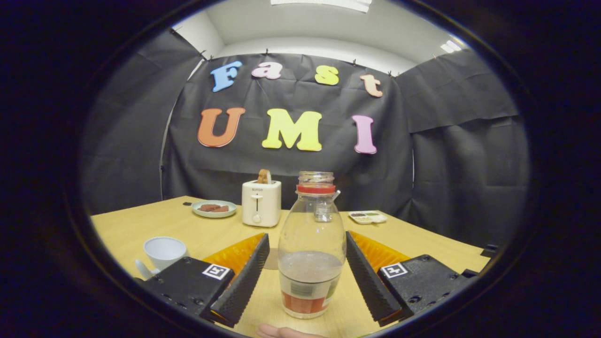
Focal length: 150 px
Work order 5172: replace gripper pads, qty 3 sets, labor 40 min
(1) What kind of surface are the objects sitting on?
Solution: A light wooden table
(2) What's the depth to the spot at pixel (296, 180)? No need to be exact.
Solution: About 83 cm.
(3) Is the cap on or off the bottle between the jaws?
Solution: The cap is off, so the bottle's mouth is open.
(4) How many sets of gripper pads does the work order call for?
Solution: It calls for 3 sets of gripper pads.
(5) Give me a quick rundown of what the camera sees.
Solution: A two-jaw gripper is positioned around a clear plastic bottle on a table, with a white toaster, a plate and a pale cup or bowl nearby. Black curtains hang behind, with colorful letters spelling "Fast UMI" on them. A fingertip or part of a hand shows at the bottom edge.
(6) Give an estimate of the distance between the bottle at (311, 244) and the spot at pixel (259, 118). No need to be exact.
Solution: About 90 cm.
